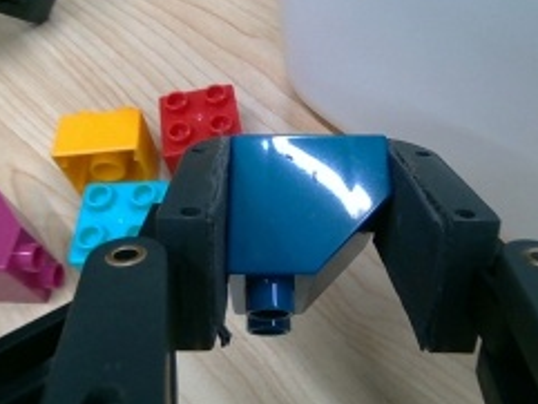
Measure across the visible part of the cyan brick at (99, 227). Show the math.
Physical size: about 3.6 cm
Edges: (72, 266), (133, 181)
Size in the image = sqrt((133 - 72)^2 + (266 - 181)^2) = 105 px
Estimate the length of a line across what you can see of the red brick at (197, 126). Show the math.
Physical size: about 3.1 cm
Edges: (160, 133), (240, 120)
Size in the image = sqrt((240 - 160)^2 + (133 - 120)^2) = 81 px
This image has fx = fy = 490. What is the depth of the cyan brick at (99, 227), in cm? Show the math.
Depth = focal length * physical size / size in the image = 490 * 3.6 / 105 = 16.8 cm
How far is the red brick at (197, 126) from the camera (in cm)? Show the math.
Depth = focal length * physical size / size in the image = 490 * 3.1 / 81 = 18.8 cm
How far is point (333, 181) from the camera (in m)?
0.097
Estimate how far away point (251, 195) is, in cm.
9.5
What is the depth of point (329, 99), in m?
0.186
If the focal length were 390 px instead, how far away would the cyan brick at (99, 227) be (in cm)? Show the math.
Depth = focal length * physical size / size in the image = 390 * 3.6 / 105 = 13.4 cm
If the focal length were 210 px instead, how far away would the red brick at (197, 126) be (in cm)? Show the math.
Depth = focal length * physical size / size in the image = 210 * 3.1 / 81 = 8.0 cm
